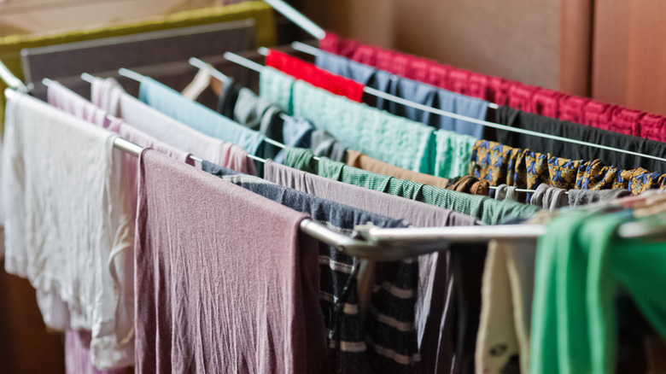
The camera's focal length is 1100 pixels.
1. Camera-to-light blue garment @ [412, 96] range? Report lengths in meters.
2.30 m
2. What's the distance to the beige garment @ [392, 170] from the camera position? Report lengths in meters.
1.98 m
3. Can you estimate how far the light blue garment @ [412, 96] is from the gray folded garment @ [594, 195]? Report lengths in meters.
0.65 m
